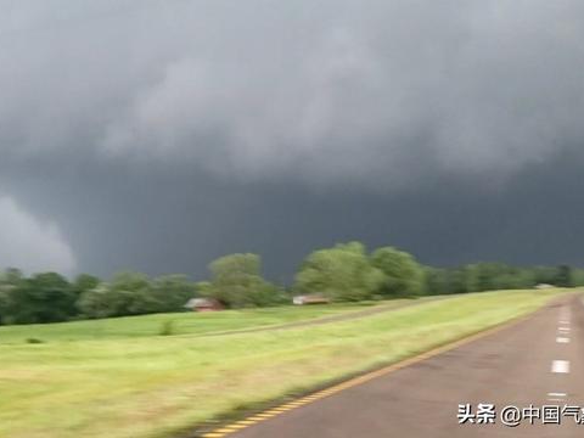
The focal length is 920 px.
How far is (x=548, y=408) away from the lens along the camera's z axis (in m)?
13.2

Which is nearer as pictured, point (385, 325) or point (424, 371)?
point (424, 371)

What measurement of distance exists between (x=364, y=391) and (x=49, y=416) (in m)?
5.48

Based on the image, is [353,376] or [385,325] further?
[385,325]

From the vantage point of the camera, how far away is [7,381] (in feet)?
72.6

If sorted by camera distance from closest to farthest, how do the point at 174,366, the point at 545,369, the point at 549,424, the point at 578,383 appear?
1. the point at 549,424
2. the point at 578,383
3. the point at 545,369
4. the point at 174,366

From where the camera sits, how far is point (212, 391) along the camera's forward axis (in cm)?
1564

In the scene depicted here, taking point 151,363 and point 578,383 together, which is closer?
point 578,383

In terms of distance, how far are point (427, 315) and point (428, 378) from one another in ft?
206

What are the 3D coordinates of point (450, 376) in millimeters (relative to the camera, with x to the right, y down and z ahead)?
(3126, 3104, 18233)

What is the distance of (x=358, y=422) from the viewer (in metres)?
11.8

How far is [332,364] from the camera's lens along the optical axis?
2153cm

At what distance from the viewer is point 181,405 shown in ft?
45.0

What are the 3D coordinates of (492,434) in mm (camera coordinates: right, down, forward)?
(2363, 2551, 10936)

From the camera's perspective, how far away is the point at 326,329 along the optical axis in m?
53.9

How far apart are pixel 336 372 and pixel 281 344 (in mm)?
20479

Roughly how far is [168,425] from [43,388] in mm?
8947

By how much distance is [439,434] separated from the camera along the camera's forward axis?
1084cm

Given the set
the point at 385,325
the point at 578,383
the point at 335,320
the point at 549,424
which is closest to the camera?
the point at 549,424

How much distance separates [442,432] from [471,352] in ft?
48.6

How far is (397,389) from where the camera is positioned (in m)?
15.8

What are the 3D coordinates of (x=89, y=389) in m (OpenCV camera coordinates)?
(-3.94, 3.33, 17.95)

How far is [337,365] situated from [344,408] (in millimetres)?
7940
